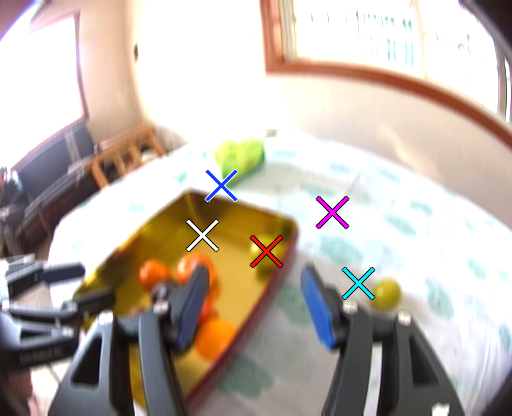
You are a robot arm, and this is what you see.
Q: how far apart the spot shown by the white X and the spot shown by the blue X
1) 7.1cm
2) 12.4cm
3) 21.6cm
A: 2
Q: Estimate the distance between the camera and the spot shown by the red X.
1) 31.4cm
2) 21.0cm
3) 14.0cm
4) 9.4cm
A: 2
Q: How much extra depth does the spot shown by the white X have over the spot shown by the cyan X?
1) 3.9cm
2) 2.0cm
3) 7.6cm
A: 3
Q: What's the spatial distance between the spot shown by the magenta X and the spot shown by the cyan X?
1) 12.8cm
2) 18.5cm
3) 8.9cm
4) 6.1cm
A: 1
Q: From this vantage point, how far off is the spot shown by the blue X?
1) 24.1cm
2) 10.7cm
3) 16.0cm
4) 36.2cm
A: 4
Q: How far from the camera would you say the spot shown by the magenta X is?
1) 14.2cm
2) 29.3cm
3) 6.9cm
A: 2
